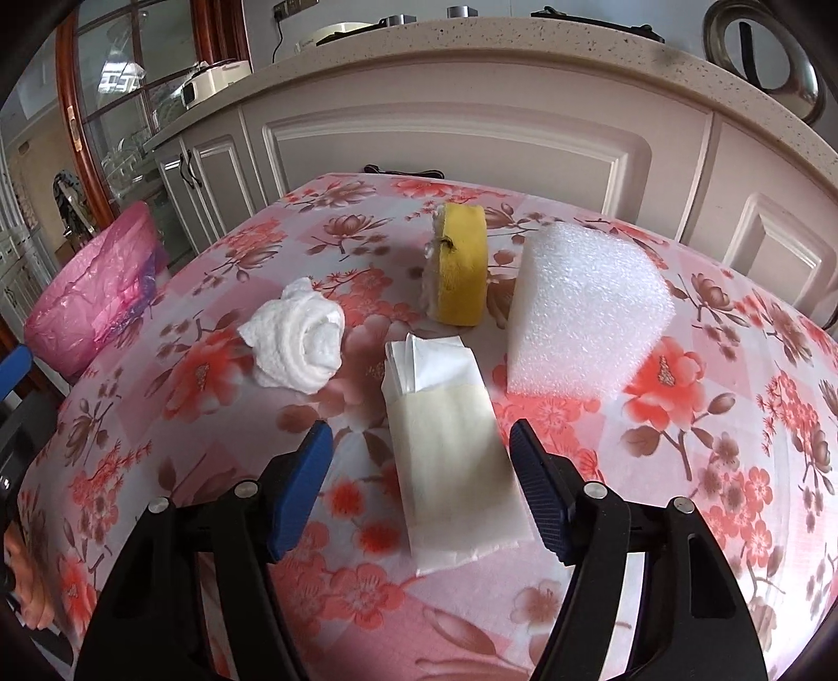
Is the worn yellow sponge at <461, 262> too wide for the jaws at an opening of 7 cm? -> No.
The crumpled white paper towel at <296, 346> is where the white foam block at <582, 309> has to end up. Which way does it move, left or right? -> Left.
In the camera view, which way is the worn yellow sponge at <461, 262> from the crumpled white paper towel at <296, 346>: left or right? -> Right.
